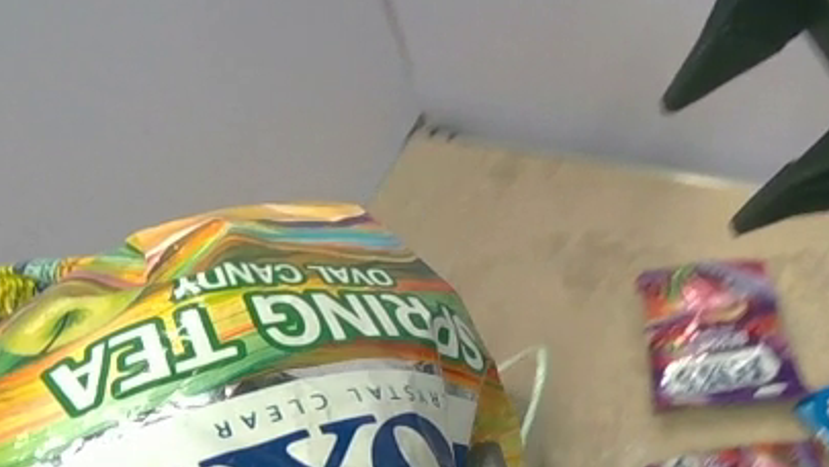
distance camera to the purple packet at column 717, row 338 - 71.1 cm
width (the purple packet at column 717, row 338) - 11.7 cm
